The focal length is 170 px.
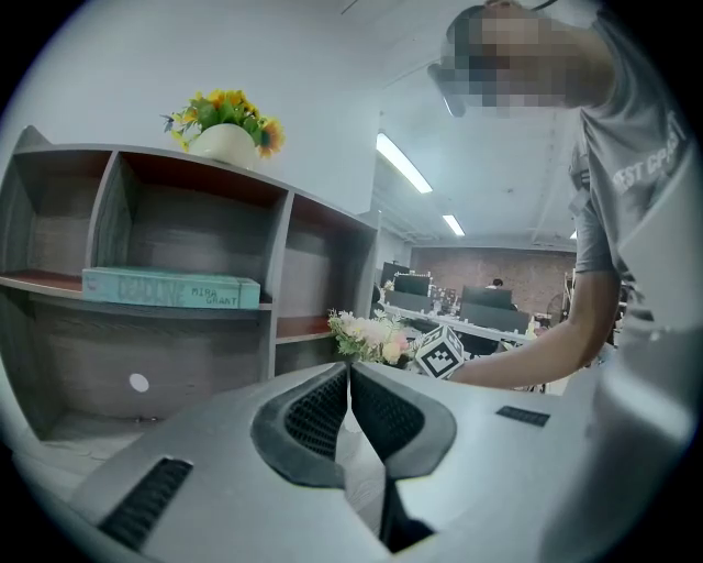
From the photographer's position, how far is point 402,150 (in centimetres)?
171.9

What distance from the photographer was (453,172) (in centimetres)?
187.7

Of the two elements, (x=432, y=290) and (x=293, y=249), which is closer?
(x=293, y=249)

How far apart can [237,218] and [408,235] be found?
4.70 meters

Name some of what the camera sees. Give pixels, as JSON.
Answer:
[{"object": "flowers", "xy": [367, 335]}]

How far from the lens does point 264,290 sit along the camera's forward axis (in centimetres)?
30.4

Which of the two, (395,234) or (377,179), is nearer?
(377,179)

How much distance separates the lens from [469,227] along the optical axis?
11.434ft

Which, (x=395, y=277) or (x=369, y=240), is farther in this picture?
(x=395, y=277)

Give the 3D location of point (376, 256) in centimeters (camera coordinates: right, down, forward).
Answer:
(7.0, -6.7, 43.8)

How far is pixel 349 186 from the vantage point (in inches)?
19.68

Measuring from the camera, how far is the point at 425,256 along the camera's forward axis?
4.71 m

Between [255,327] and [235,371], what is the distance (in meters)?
0.13

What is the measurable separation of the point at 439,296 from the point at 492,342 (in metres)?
0.93

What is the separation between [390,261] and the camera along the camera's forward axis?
458.8 cm

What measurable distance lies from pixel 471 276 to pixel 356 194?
463.9 cm

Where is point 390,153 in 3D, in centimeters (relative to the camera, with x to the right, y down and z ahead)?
(39.2, -125.2, 136.0)

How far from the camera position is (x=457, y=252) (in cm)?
414.9
